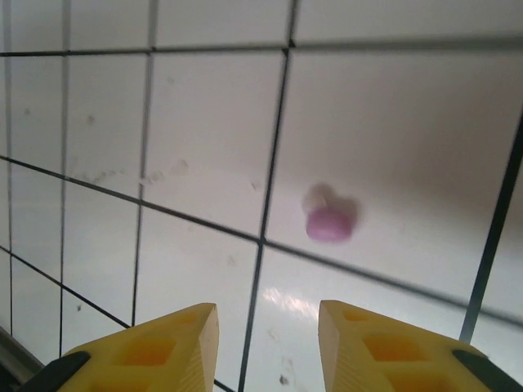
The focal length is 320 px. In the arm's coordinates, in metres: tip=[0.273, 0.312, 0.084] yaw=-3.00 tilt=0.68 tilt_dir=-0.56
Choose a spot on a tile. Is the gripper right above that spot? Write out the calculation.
Tile: at (209, 140)
Spot straight below the gripper: (345, 264)
Gap right in the picture: about -0.079 m
Gap up in the picture: about 0.065 m
Picture right, in the arm's axes = (cos(yaw), sin(yaw)) = (cos(-3.00), sin(-3.00)) = (-0.990, -0.141)
Picture up, in the arm's axes = (-sin(yaw), cos(yaw)) = (0.141, -0.990)
Move = gap right * picture right + gap up * picture up = -0.079 * (-0.990, -0.141) + 0.065 * (0.141, -0.990) = (0.087, -0.053) m
Goal = tip + move = (0.273, 0.312) + (0.087, -0.053) = (0.360, 0.259) m
Length of the move = sqrt(0.087^2 + (-0.053)^2) = 0.102 m
Lined up (within 0.02 m)? 0.102 >= 0.02, so no
